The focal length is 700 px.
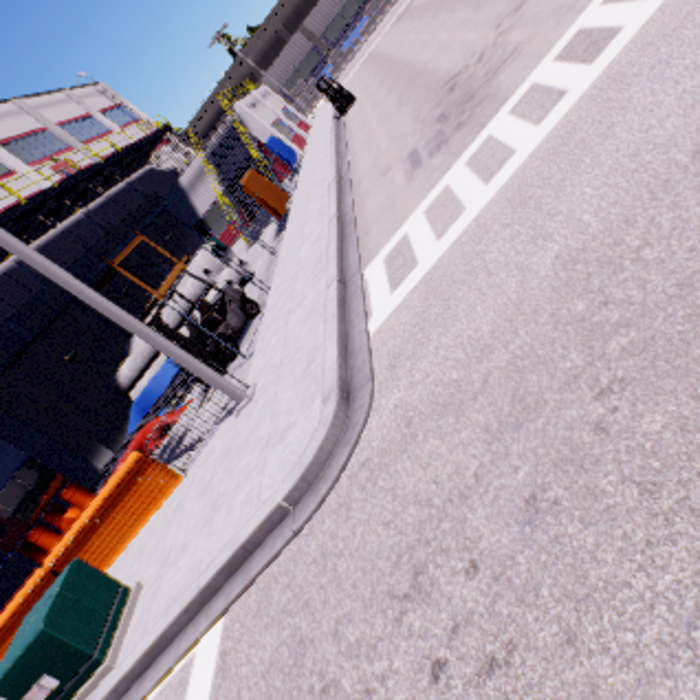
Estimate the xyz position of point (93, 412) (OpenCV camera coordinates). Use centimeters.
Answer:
(-868, 202, 2465)

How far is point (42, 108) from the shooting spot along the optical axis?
43.0m

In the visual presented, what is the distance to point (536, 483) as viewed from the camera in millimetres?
4922

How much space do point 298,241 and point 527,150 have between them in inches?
457

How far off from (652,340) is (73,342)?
2542cm

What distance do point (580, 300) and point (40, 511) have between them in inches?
869

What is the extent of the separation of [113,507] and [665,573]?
11.8 meters

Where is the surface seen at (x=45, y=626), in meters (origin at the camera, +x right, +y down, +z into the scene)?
(-3.93, 3.53, 9.65)

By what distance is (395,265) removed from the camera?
11.2 meters

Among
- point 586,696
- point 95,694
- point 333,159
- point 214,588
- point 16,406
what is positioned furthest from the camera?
point 333,159

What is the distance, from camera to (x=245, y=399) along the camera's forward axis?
12.8 meters

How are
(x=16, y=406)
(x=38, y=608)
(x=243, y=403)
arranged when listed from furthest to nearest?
1. (x=16, y=406)
2. (x=243, y=403)
3. (x=38, y=608)

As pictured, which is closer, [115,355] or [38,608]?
[38,608]

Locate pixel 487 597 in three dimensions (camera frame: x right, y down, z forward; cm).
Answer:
(90, 158, 467)

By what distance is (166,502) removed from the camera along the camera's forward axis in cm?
1337

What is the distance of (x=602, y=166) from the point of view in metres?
6.96

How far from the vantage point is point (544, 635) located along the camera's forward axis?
4075 millimetres

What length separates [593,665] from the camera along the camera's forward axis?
12.1 ft

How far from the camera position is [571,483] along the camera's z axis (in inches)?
182

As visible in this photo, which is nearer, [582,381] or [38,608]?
[582,381]

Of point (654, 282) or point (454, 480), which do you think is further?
point (454, 480)

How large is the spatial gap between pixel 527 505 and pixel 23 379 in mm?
22092

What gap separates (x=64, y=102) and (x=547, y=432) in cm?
4940
